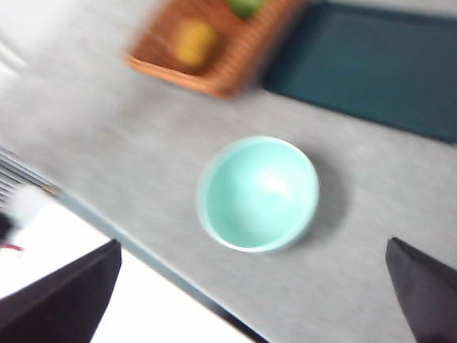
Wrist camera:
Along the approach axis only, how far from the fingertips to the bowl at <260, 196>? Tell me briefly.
Looks like 25.4 cm.
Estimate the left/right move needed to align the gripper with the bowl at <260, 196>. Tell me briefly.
0.7 cm to the right, more or less.
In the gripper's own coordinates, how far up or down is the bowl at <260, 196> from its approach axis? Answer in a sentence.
You'd move 10.7 cm down.
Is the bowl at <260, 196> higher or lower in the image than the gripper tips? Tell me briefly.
In the image, the bowl at <260, 196> appears higher than the gripper tips.
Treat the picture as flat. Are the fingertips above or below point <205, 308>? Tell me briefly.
The fingertips appear above point <205, 308> in the picture.
